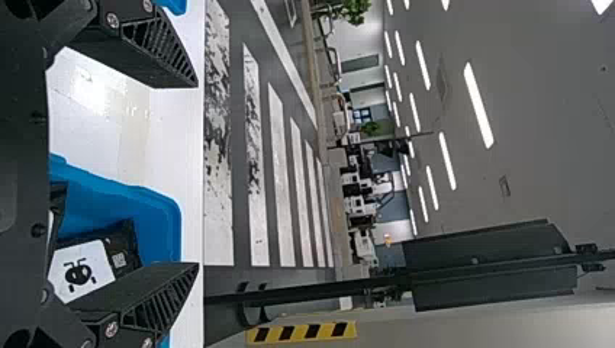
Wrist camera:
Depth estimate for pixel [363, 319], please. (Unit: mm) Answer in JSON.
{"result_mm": 2180}

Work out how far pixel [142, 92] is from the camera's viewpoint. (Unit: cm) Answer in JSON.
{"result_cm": 49.4}

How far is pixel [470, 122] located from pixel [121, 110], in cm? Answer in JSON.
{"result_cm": 485.8}

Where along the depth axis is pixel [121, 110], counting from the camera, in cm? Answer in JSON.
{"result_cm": 44.4}

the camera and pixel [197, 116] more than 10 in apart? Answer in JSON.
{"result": true}

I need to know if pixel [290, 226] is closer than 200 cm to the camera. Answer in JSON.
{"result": false}

